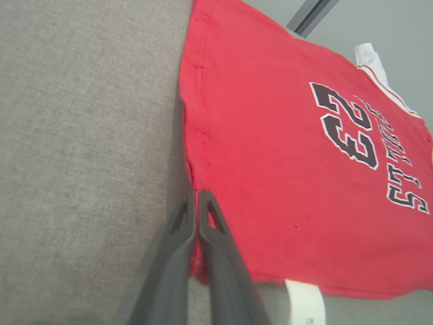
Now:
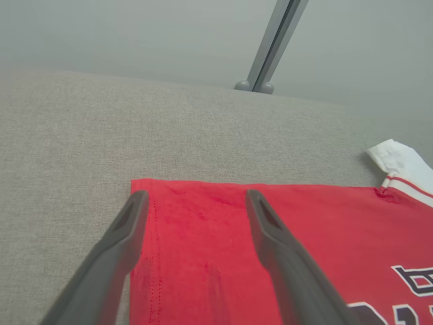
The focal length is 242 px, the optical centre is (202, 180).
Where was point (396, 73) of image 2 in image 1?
[409, 80]
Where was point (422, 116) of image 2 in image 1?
hidden
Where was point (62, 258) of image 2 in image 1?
[119, 51]
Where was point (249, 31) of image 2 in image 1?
out of view
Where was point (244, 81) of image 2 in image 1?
hidden
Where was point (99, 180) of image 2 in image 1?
[158, 15]
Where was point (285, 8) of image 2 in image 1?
out of view
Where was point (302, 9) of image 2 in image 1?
out of view
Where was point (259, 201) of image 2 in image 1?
moved
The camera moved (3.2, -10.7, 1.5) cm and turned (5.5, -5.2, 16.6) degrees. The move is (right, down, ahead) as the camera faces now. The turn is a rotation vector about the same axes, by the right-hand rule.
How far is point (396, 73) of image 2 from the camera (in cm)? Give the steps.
Same point in image 1: (409, 80)
Lens distortion: too large to triangulate
Estimated depth ≈ 66.9 cm
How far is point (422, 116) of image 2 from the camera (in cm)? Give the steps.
Same point in image 1: hidden, so can't triangulate
Estimated depth ≈ 80.4 cm
